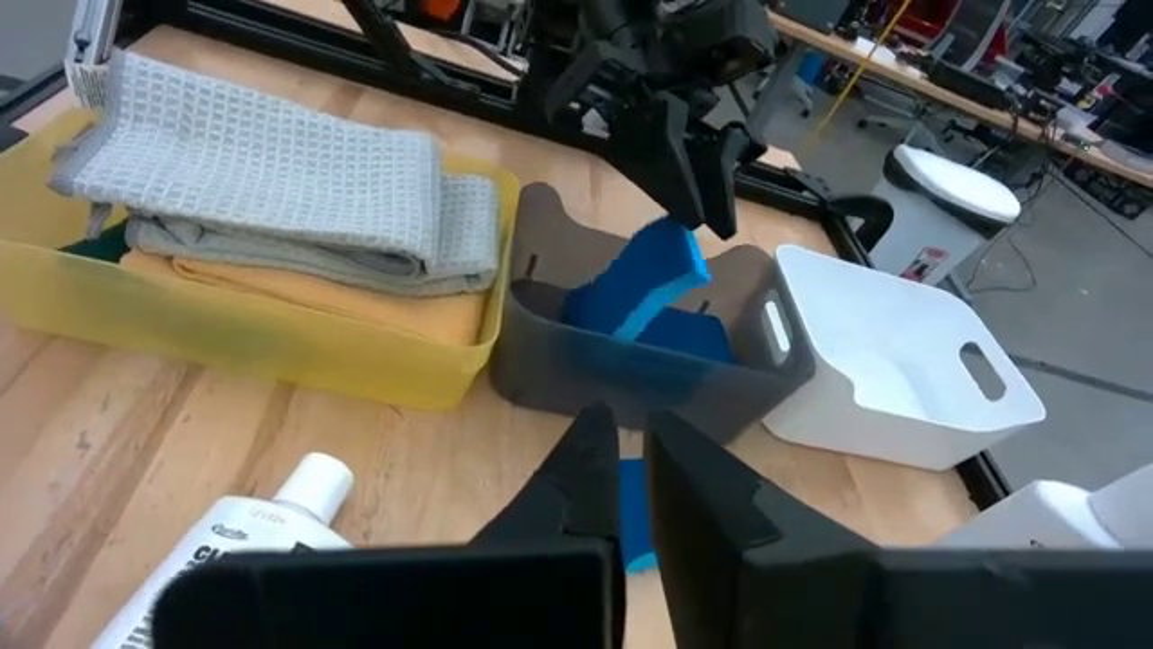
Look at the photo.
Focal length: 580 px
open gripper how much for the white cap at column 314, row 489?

26 millimeters

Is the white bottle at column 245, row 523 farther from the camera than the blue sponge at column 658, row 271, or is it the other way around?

the blue sponge

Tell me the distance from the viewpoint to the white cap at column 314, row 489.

257 millimeters

